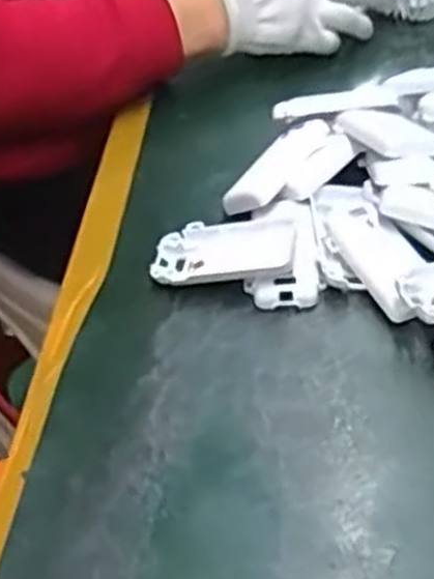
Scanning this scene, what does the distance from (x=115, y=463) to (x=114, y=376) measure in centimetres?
6.3

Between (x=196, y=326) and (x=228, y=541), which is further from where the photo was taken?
(x=196, y=326)

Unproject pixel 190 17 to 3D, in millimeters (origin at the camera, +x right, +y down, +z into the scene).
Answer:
(-17, -202, 653)

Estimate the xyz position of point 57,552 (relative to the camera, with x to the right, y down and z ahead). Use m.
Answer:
(-0.082, 0.135, 0.403)

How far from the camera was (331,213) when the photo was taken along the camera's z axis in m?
0.539

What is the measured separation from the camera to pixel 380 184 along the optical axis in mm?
530

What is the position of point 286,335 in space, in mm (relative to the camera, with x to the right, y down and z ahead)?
(44, 29, 494)

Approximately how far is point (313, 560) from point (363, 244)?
218mm

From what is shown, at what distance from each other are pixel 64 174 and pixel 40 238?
2.76 inches

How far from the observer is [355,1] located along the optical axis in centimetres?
70.3

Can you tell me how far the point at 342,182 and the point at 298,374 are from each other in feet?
0.534

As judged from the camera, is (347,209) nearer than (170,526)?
No

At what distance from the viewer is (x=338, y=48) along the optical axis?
70.6 cm

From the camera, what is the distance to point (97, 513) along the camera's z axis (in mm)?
417

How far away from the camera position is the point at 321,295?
0.511 meters

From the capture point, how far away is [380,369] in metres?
0.469

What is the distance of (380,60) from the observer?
2.321ft

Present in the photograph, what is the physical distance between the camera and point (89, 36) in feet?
2.050

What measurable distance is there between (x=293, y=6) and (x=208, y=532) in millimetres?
446
